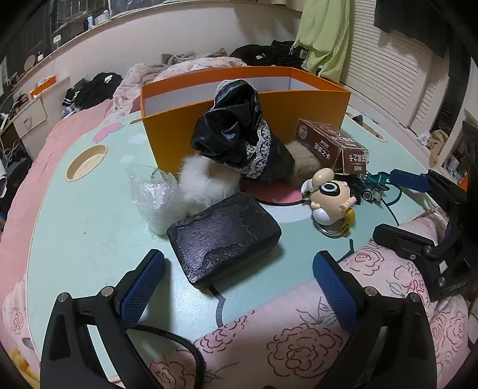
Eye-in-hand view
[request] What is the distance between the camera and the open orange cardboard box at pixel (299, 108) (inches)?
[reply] 6.3 in
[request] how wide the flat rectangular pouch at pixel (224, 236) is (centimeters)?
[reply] 3.8 cm
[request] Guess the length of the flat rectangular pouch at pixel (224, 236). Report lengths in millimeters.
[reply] 59 mm
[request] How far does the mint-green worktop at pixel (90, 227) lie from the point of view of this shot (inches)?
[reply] 5.0 in
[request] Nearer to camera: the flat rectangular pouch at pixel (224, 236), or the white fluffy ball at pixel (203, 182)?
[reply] the flat rectangular pouch
